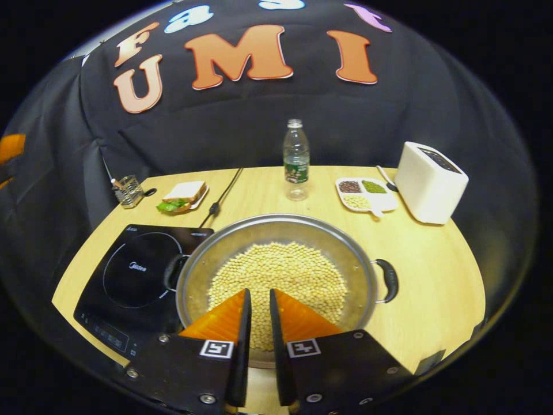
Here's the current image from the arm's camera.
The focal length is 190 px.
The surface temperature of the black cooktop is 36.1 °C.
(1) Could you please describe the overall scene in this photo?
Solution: A light wooden table stands in front of a dark cloth backdrop with colourful letters on it, and a gripper with orange fingers reaches in from the bottom. In the middle is a wide metal pot full of pale yellow, bean-like pieces, with a black cooktop to its left. Further back are a sandwich, a clear bottle with a green label, a white divided dish and a white appliance.
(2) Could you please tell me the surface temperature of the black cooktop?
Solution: It is 36.1 °C.
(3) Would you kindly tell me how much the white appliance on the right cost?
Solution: I'm sorry, but its price can't be told from the photo.
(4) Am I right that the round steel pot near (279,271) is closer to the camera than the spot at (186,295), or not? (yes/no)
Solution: No.
